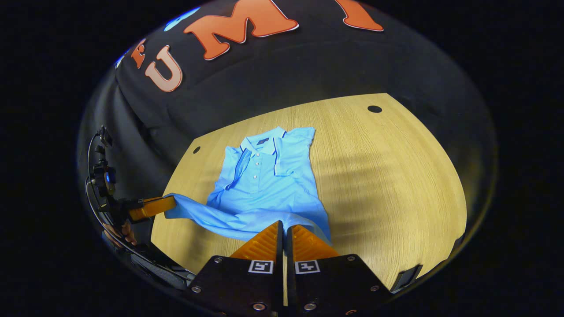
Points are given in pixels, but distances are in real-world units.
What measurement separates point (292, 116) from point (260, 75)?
225 millimetres

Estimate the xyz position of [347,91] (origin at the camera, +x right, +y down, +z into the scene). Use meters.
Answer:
(0.266, -0.327, 0.468)

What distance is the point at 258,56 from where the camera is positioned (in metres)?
0.350

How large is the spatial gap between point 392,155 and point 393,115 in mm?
203

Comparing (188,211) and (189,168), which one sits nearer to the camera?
(188,211)

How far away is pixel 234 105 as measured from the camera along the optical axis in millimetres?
560

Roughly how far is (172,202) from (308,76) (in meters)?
0.588

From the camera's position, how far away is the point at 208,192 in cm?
38.8

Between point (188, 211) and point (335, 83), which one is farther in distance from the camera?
point (335, 83)

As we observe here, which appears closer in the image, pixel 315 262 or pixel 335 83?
pixel 315 262

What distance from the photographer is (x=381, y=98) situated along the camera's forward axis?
1.347 feet

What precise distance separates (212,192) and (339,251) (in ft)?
1.133

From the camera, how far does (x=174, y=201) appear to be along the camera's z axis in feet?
0.678

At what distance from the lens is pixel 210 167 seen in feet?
1.564

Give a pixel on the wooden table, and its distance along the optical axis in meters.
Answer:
(387, 176), 0.235 meters

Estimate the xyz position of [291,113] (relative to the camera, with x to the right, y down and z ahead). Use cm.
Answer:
(3.4, -22.3, 53.7)

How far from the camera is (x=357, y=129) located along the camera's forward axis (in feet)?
1.157

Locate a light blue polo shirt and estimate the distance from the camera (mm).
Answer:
(265,185), 329 mm

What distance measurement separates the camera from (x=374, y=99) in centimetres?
42.0
